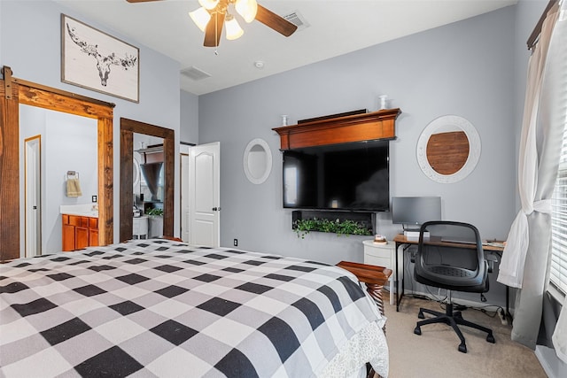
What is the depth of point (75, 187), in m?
3.69
